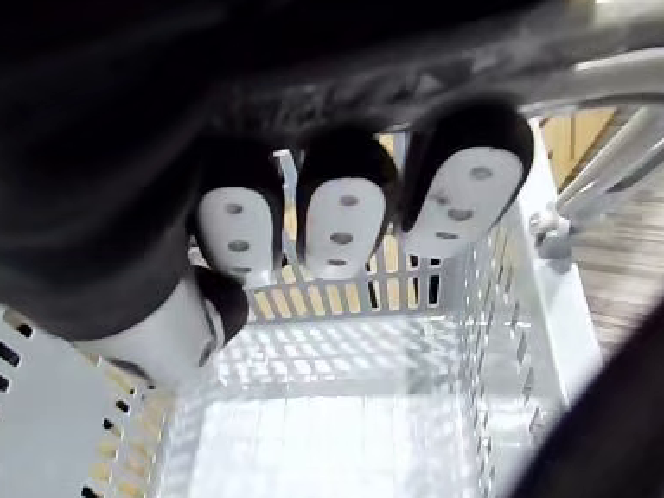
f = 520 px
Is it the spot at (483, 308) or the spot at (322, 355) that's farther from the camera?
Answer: the spot at (322, 355)
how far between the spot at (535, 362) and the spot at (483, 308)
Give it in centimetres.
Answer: 8.4 centimeters
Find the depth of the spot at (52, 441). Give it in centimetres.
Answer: 24.4 centimeters
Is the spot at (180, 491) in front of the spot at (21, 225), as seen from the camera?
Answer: no
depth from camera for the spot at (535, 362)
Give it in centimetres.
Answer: 18.0 centimeters
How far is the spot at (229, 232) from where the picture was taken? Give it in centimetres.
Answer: 8.9 centimeters
